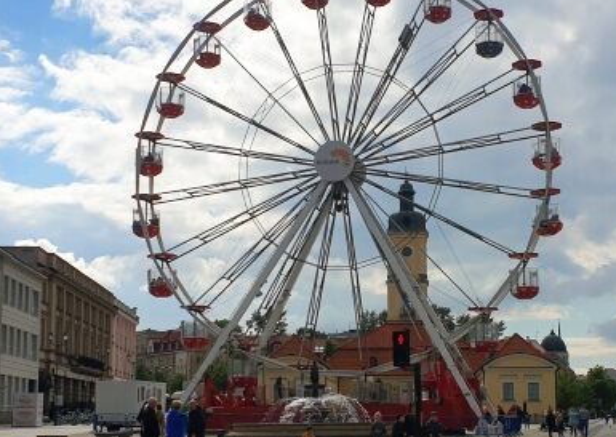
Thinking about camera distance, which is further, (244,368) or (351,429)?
(244,368)

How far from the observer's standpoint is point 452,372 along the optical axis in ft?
171

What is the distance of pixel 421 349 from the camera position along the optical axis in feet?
204

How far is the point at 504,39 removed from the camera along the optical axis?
47496 millimetres

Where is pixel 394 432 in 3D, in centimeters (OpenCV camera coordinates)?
(215, 535, 3104)

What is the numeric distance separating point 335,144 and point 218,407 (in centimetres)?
1481

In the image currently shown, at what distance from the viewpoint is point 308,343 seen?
184ft

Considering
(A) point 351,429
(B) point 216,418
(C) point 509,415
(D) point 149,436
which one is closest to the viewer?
(D) point 149,436

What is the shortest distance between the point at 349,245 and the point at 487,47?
9.49m

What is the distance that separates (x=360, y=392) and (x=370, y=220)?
20514 millimetres

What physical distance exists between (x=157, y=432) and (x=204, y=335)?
27.8 meters

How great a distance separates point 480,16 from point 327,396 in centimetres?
1641

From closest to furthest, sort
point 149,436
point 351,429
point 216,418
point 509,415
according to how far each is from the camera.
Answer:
1. point 149,436
2. point 351,429
3. point 216,418
4. point 509,415

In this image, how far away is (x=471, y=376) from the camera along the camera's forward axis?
5548cm

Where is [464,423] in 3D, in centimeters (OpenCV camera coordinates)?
(747, 975, 5918)

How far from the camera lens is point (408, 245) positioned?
70.2m

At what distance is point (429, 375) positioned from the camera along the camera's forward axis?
6736 cm

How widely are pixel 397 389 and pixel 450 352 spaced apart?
28.0 meters

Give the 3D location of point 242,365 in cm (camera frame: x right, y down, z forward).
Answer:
(-310, 697, 5922)

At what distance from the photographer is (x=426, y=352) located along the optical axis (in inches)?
2295

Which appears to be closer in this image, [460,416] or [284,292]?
[284,292]

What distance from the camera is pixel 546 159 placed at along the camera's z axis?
47.8 m

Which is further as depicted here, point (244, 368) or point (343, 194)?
point (244, 368)
